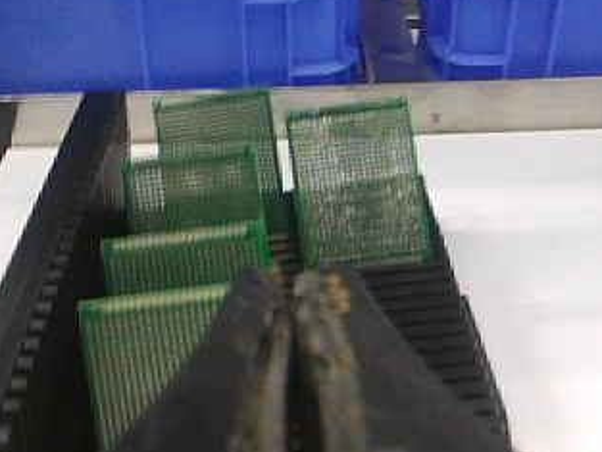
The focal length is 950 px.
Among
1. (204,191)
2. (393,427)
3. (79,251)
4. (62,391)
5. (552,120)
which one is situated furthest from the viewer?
(552,120)

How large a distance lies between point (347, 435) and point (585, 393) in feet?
1.178

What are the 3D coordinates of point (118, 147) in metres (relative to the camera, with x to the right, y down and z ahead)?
(-0.084, -0.036, 0.433)

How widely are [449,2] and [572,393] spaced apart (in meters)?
0.265

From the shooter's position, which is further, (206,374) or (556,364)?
(556,364)

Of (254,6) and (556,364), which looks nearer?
(556,364)

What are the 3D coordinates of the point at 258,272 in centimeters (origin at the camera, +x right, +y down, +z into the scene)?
(-0.5, 0.6, 11.7)

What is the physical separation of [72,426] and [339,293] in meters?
0.241

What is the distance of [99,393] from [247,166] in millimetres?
121

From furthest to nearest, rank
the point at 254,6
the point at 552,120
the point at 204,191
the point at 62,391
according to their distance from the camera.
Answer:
the point at 552,120 > the point at 254,6 > the point at 204,191 > the point at 62,391

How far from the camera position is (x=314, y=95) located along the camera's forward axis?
0.586 meters

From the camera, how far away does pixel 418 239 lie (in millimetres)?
436

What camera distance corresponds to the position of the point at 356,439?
0.256ft

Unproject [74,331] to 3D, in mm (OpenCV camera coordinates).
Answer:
(-79, 36, 334)

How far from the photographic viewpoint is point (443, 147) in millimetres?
598

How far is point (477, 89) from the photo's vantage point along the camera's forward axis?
1.952 feet

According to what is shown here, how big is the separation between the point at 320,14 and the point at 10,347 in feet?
1.084

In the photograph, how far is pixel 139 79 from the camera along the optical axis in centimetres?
58.4

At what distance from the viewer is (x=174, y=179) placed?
1.326 feet

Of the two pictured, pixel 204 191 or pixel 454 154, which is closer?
pixel 204 191

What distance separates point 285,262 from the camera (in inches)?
17.42

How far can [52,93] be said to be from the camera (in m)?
0.585
